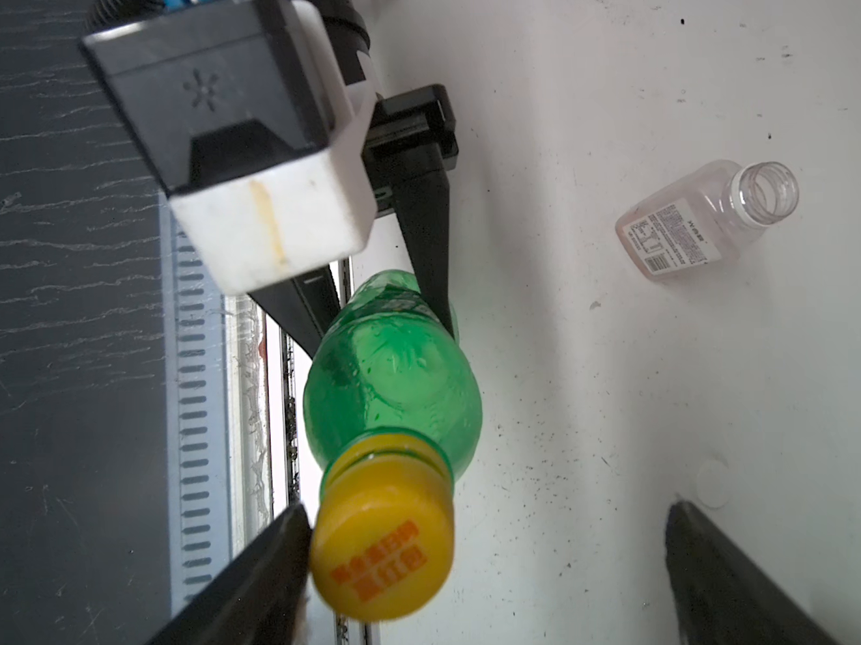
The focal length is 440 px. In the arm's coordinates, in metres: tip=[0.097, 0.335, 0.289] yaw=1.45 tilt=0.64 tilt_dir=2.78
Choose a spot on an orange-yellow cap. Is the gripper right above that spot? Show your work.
Orange-yellow cap: at (383, 556)
Going straight down, the gripper lands at: (465, 462)
Gap right in the image ~ -0.023 m
Gap up in the image ~ -0.003 m
Image right, in the arm's axes = (cos(yaw), sin(yaw)) = (cos(1.45), sin(1.45)) = (0.121, 0.993)
Image up, in the arm's axes = (-sin(yaw), cos(yaw)) = (-0.993, 0.121)
Move = gap right * image right + gap up * image up = -0.023 * (0.121, 0.993) + (-0.003) * (-0.993, 0.121) = (0.000, -0.023) m
Goal = tip + move = (0.097, 0.335) + (0.000, -0.023) = (0.097, 0.312) m
Length of the move = sqrt(0.000**2 + (-0.023)**2) = 0.023 m
Lined up (within 0.02 m)? 0.023 >= 0.02, so no
